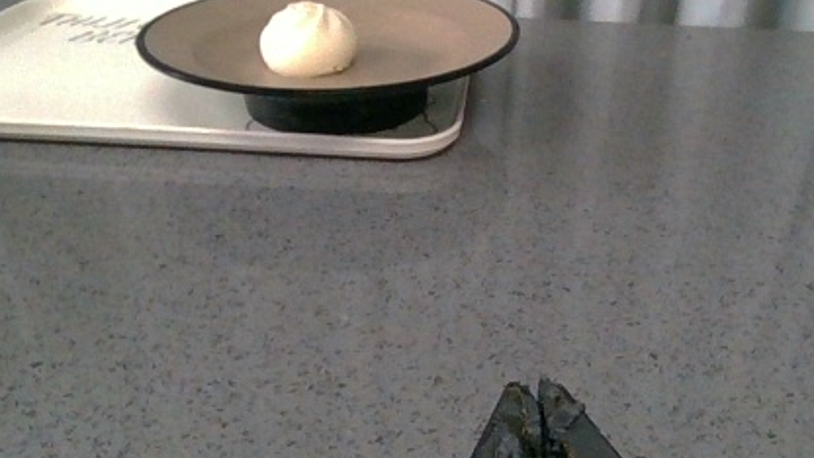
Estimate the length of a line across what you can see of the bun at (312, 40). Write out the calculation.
Physical size ≈ 6.0 cm
Opposite edges: (259, 40), (357, 40)
Apparent size = 357 − 259 = 98 px
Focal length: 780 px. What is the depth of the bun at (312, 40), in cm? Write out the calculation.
Distance from the camera = focal length × physical size ÷ apparent size = 780 × 6.0 ÷ 98 = 47.8 cm
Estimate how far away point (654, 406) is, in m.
0.267
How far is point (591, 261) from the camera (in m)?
0.347
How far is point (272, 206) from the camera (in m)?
0.386
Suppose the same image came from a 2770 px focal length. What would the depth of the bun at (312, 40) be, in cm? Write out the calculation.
Distance from the camera = focal length × physical size ÷ apparent size = 2770 × 6.0 ÷ 98 = 169.6 cm
